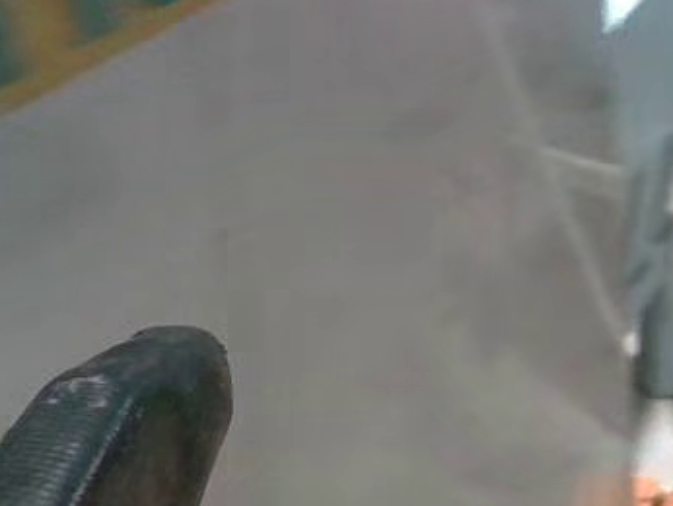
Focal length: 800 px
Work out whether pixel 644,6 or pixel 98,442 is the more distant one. Of pixel 644,6 and pixel 98,442, the more distant from the viewpoint is pixel 644,6.
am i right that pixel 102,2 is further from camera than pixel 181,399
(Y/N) Y
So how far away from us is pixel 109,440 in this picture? Looking through the camera, pixel 109,440 is about 6.9 centimeters away.
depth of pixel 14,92 From the viewpoint of this photo, pixel 14,92 is 16.7 centimeters away.
